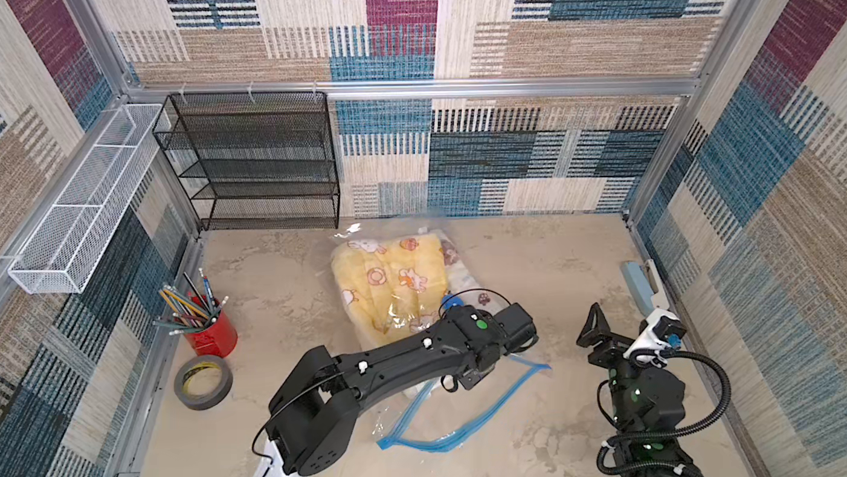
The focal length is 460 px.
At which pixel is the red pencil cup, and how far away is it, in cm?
(224, 338), 96.5 cm
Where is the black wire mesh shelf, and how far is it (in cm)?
(238, 156), 110.7 cm
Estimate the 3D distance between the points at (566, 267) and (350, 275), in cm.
53.1
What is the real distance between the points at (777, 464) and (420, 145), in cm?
93.3
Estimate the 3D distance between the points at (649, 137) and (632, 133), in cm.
5.0
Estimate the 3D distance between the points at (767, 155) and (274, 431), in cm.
92.8
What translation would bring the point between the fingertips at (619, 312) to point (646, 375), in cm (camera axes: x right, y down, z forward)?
-4.7, 6.9, -17.4
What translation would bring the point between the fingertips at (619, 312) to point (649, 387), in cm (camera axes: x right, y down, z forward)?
-4.9, 8.3, -18.4
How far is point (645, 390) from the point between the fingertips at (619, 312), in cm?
21.4
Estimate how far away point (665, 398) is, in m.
0.612
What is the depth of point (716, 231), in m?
0.948
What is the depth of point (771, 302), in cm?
80.9
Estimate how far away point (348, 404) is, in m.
0.487
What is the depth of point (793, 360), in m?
0.768
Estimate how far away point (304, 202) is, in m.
1.209
